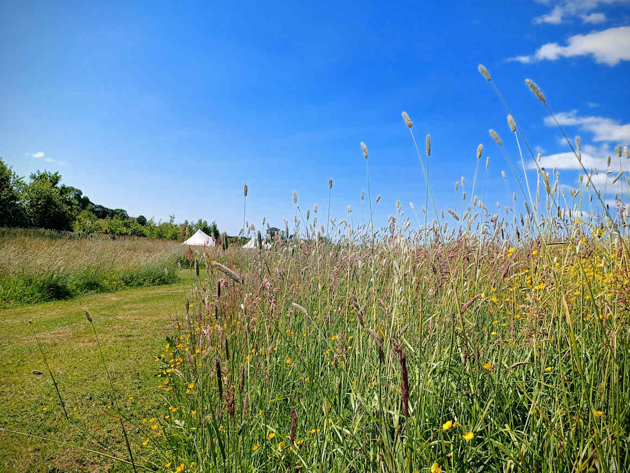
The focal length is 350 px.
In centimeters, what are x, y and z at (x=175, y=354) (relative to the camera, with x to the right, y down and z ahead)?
(-162, 137, 403)

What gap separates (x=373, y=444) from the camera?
4.64 feet

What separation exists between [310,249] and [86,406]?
274cm

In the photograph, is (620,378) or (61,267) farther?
(61,267)

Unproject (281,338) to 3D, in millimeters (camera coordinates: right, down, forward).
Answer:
(-250, 766, 2595)

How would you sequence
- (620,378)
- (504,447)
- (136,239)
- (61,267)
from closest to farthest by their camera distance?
(504,447), (620,378), (61,267), (136,239)

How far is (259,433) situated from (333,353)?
23.2 inches

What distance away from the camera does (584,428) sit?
44.0 inches

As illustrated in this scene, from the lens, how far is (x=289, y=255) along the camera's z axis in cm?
341

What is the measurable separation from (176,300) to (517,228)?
23.1ft

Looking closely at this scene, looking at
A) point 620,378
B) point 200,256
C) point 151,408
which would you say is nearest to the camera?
point 620,378

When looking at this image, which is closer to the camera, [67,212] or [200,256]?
[200,256]

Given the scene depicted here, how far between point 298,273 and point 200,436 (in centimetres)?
191

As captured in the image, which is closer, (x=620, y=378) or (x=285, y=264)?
(x=620, y=378)

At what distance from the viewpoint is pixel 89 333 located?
17.5 feet

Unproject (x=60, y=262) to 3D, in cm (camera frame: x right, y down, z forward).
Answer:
(-643, 67, 882)

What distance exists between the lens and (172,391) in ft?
10.3

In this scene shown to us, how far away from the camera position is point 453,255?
2446mm

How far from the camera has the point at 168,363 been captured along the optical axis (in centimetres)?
395

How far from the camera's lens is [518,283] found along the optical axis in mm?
2630

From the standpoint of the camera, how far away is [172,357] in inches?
159

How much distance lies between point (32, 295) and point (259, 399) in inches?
316

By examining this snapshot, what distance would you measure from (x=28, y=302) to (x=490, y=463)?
9.04m
